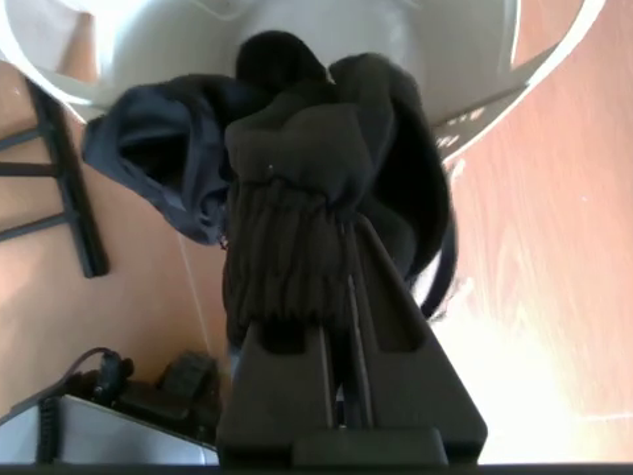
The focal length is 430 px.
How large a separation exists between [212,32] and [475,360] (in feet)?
2.166

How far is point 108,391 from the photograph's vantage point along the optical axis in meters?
0.562

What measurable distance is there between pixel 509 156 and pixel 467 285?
212 mm

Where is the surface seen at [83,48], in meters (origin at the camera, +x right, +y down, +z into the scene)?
(-0.418, -0.340, 0.739)

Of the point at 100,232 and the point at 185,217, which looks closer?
the point at 185,217

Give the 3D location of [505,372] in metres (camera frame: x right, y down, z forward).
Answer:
(0.308, 0.221, 0.712)

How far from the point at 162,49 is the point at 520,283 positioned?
62.4 cm

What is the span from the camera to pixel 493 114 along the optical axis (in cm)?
35.4

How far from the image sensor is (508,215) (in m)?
0.685

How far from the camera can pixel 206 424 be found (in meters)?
0.566

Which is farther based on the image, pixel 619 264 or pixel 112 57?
pixel 619 264

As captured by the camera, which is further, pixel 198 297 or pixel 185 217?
pixel 198 297

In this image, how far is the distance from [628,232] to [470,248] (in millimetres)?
229

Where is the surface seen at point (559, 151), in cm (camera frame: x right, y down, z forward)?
(36.9, -13.1, 66.7)

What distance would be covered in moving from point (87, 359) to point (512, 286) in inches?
30.96

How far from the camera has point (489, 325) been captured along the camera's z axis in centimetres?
70.7

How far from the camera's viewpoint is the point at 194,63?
599mm

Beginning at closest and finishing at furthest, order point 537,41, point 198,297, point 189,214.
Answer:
point 189,214 < point 537,41 < point 198,297

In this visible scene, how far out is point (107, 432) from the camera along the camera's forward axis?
1.769 ft

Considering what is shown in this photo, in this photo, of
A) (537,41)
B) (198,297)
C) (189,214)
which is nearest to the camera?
(189,214)

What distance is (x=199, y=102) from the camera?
385mm

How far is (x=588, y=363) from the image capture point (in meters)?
0.695

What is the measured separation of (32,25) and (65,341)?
0.571m
